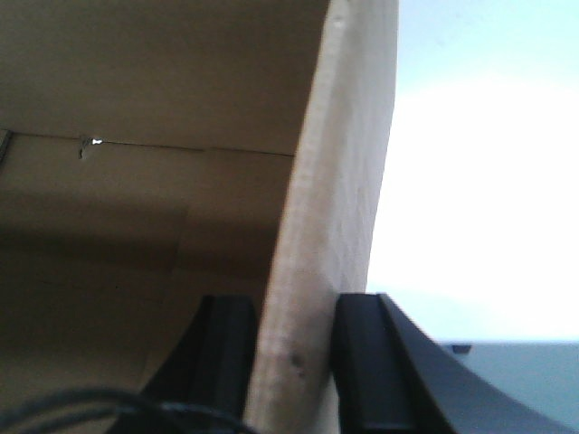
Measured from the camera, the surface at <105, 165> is 39.1 centimetres away.
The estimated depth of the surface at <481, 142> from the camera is 43.2 centimetres.
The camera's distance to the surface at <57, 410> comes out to 31.5 centimetres.
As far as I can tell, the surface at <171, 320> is 33.3 centimetres from the camera.
